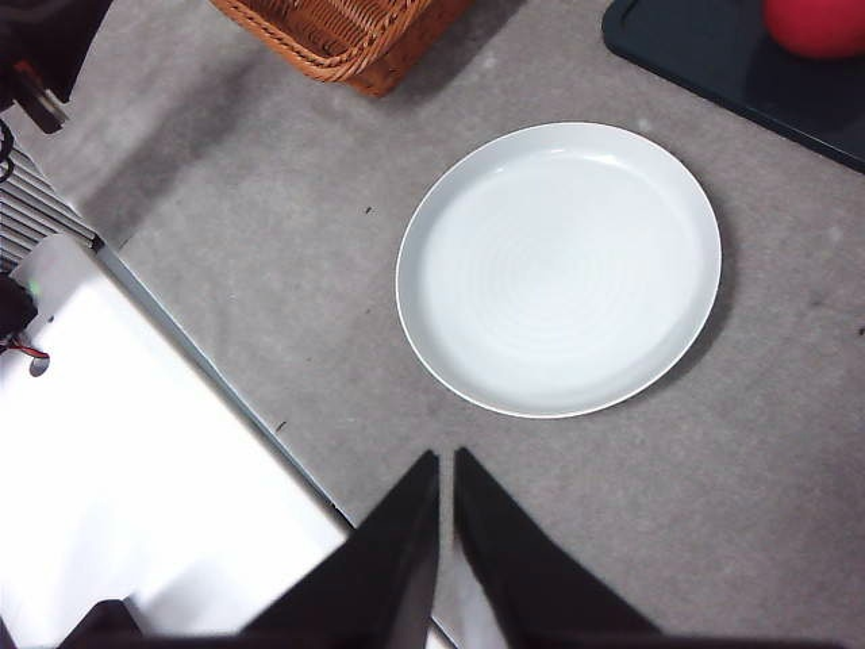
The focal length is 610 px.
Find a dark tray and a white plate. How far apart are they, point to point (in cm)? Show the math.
Dark tray: at (712, 47), depth ≈ 38.0 cm
White plate: at (560, 260), depth ≈ 36.6 cm
Offset in the image plane ≈ 16.4 cm
Depth offset = 38.0 - 36.6 = 1.4 cm
Total distance = √(offset in the image plane² + depth offset²) = √(16.4² + 1.4²) = 16.5 cm
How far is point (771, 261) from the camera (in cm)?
33.0
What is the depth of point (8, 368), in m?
0.485
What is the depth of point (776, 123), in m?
0.348
